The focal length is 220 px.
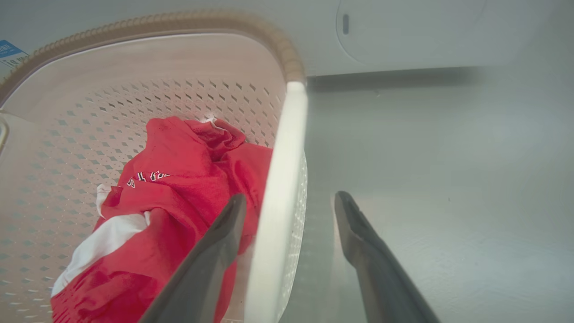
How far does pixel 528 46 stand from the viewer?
19.0 cm

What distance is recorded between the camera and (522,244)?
15.7cm

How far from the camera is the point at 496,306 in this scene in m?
0.15

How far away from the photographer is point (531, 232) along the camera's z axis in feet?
0.51

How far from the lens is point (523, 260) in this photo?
0.504 ft
